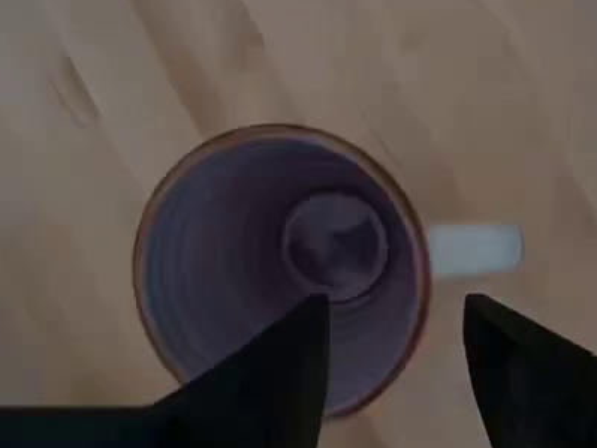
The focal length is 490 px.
Compared with the fingertips, the pale handle at (475, 250) sits off to the side by 4.3 centimeters to the right.
Looking down the gripper's axis, the fingertips are behind the pale handle at (475, 250) by 11.5 centimeters.
